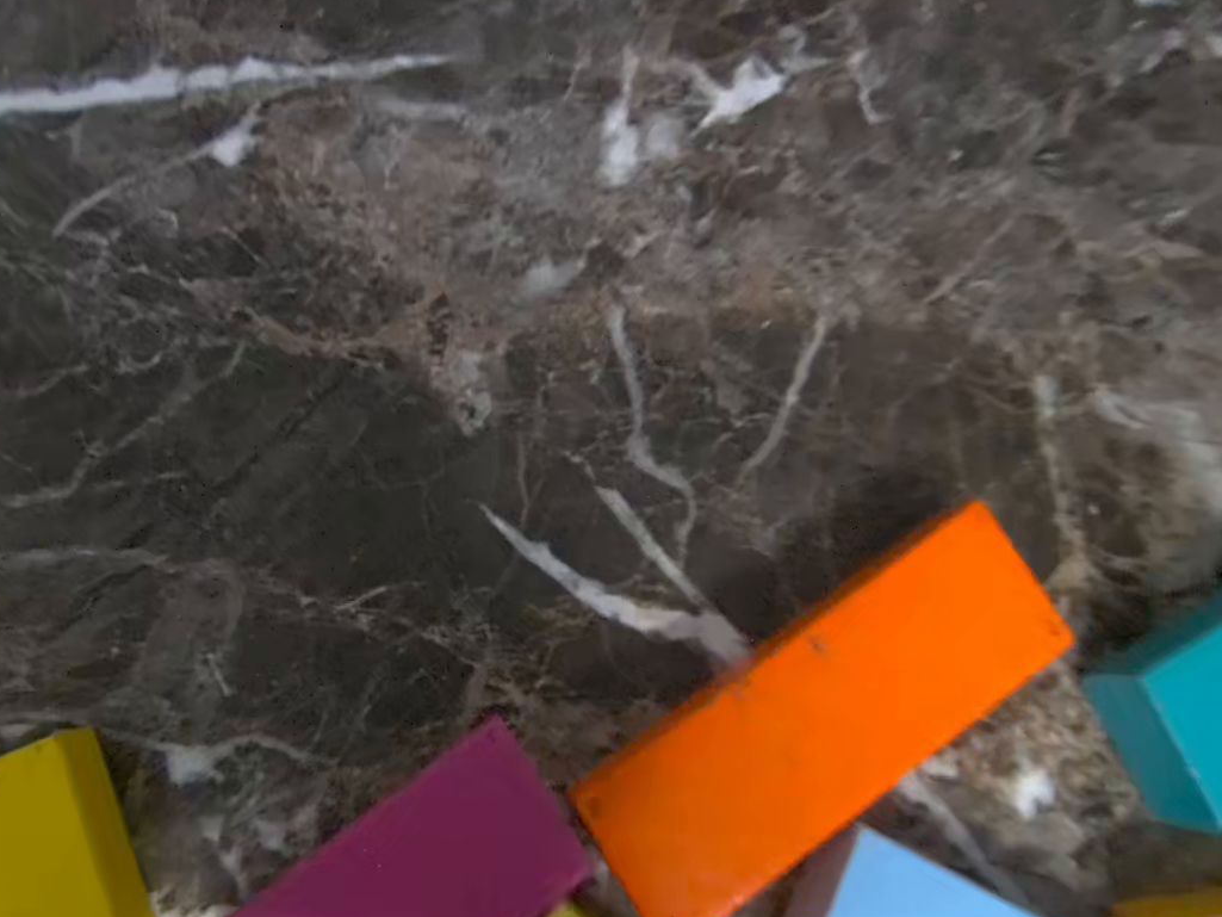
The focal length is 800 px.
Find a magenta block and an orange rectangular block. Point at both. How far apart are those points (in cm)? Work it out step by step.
Magenta block: at (459, 861), depth ~ 13.1 cm
Orange rectangular block: at (721, 797), depth ~ 13.4 cm
Offset across the image ~ 4.5 cm
Depth offset = 13.4 - 13.1 = 0.3 cm
Straight-line distance = sqrt(offset across the image**2 + depth offset**2) = sqrt(4.5**2 + 0.3**2) = 4.5 cm
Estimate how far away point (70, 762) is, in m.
0.131
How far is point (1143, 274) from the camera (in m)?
0.166
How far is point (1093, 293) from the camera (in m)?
0.165
